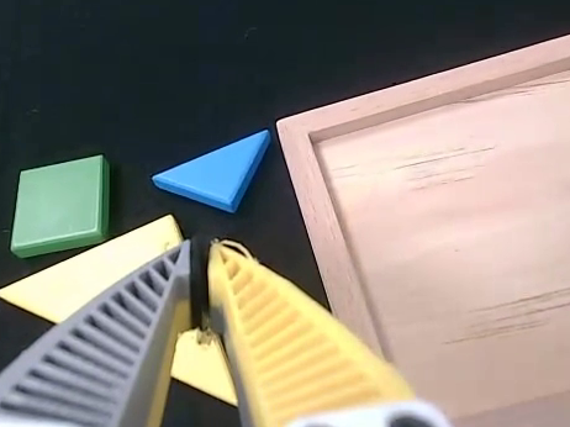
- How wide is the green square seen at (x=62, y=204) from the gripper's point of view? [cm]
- 3.5 cm
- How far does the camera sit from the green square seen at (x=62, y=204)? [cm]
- 20.4 cm
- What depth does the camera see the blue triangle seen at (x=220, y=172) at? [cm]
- 20.1 cm
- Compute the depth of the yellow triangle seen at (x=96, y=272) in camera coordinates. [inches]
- 7.4 in
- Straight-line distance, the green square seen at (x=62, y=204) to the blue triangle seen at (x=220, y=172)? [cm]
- 5.9 cm
